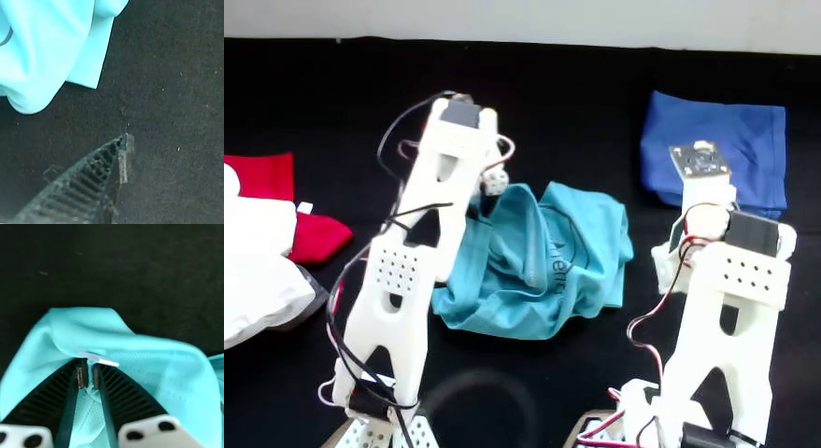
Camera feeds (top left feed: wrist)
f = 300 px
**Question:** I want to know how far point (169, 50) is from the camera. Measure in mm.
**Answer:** Roughly 197mm from the viewpoint.

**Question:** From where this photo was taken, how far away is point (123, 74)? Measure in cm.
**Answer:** Close to 20.6cm.

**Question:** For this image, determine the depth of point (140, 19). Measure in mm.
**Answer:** Looks like 193mm.

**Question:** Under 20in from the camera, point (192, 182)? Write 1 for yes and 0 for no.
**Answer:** 1

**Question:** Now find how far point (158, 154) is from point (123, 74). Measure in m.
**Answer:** Approximately 0.067m.

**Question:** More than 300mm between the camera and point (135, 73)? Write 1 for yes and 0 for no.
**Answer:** 0

